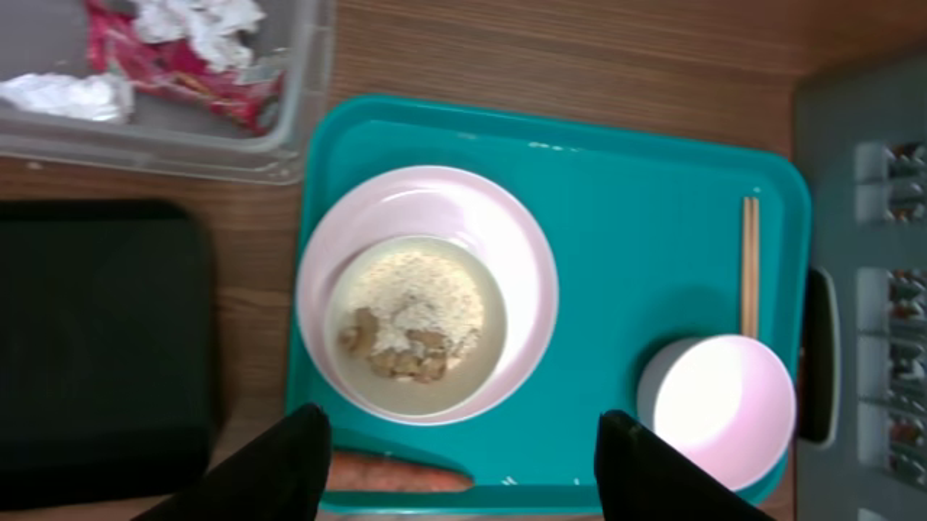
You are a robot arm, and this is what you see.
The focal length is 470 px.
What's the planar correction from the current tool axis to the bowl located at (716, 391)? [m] To line the gripper up with the bowl located at (716, 391) in its own frame, it should move 0.208m right and 0.194m down.
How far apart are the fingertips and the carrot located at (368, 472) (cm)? Looks like 27.3cm.
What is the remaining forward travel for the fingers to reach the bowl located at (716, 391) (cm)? Looks like 23.0cm.
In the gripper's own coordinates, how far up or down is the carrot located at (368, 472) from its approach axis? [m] The gripper's vertical error to the carrot located at (368, 472), expressed in its own frame, is 0.209m down.
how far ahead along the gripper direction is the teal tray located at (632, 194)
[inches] Approximately 11.8in.
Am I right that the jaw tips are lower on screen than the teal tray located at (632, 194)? Yes.
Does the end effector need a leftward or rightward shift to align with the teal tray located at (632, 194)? It's right for the teal tray located at (632, 194).
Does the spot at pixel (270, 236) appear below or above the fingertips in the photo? The spot at pixel (270, 236) appears above the fingertips in the photo.
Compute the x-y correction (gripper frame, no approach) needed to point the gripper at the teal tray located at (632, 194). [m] It's 0.137m right and 0.048m down in the gripper's frame.
